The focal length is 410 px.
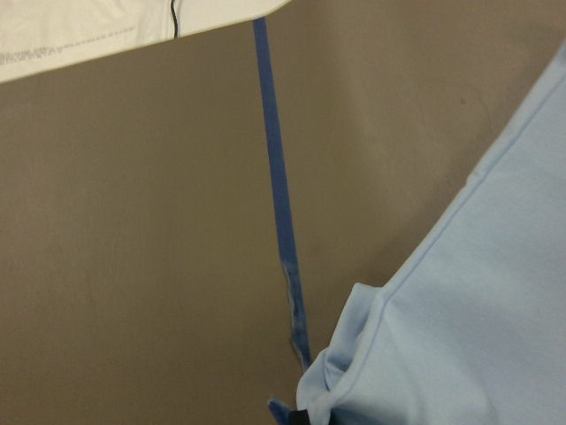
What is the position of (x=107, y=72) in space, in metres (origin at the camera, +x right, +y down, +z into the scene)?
(-0.144, -0.116, 0.335)

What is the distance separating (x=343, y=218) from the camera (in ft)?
0.794

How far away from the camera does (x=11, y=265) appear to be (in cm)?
27.6

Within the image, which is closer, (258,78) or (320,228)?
(320,228)

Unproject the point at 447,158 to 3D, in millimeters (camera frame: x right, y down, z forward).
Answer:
(97, -34, 245)

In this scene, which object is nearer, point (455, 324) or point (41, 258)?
point (455, 324)

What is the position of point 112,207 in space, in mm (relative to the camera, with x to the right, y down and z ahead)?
(-116, -5, 279)

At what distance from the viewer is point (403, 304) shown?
0.659 ft

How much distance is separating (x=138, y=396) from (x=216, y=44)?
10.01 inches

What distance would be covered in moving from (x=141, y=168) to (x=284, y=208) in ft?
0.358

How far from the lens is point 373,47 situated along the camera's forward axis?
0.955 feet

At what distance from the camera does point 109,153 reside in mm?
299

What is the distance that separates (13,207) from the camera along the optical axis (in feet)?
0.972

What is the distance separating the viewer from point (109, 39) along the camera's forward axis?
0.514 metres

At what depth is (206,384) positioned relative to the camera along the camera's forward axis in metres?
0.218

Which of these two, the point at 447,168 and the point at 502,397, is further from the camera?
the point at 447,168

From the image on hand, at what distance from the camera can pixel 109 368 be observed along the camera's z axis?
0.233 m

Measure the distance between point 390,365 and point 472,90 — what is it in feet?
0.591

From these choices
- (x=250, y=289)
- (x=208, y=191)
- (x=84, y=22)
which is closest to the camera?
(x=250, y=289)

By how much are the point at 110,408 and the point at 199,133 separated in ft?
0.589

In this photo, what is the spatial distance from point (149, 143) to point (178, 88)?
50mm

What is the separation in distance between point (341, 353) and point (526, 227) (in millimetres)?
118

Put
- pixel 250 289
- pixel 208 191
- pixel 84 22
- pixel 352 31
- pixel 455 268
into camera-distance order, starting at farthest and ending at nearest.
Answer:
pixel 84 22 → pixel 352 31 → pixel 208 191 → pixel 250 289 → pixel 455 268
